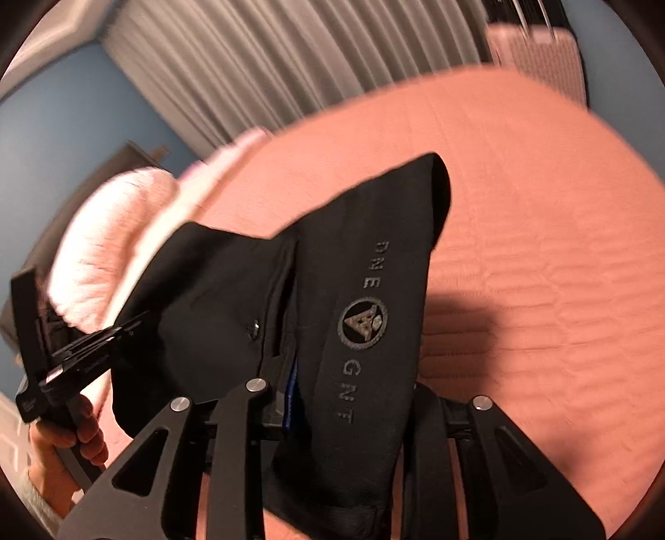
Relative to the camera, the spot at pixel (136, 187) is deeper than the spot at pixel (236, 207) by 188 mm.
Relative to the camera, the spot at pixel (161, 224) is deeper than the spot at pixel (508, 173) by 502 mm.
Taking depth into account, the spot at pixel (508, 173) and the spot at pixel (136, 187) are 1243 mm apart.
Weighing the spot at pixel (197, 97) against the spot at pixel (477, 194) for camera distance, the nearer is the spot at pixel (477, 194).
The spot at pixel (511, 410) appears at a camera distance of 146 mm.
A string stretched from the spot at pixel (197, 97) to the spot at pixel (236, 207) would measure 1269 mm.
